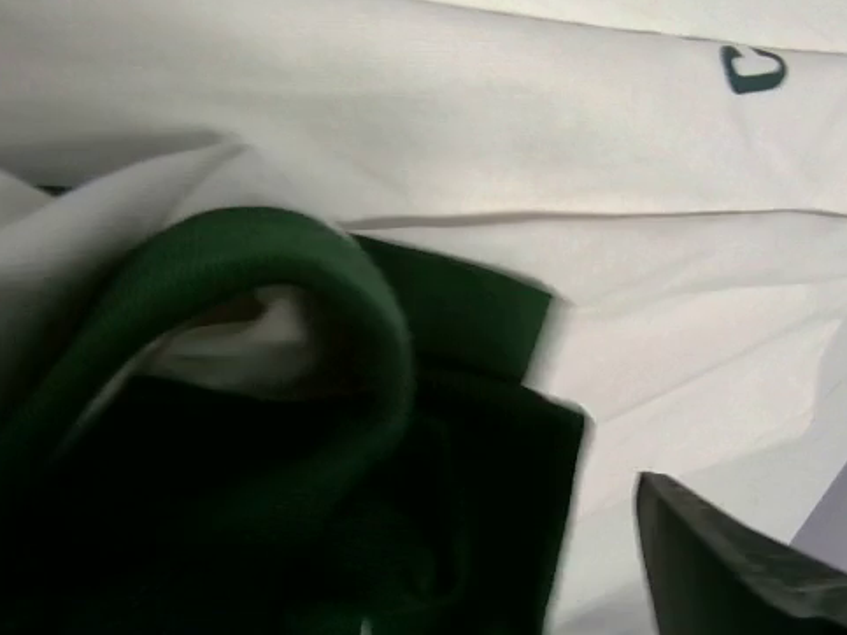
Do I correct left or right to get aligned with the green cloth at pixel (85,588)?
Left!
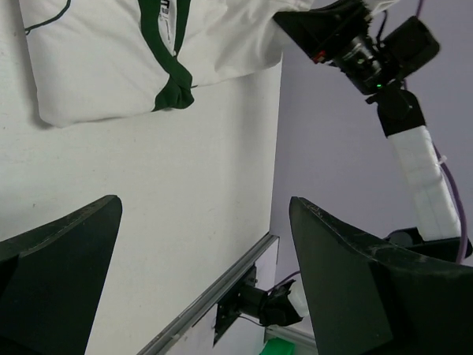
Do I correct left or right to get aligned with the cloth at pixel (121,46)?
Left!
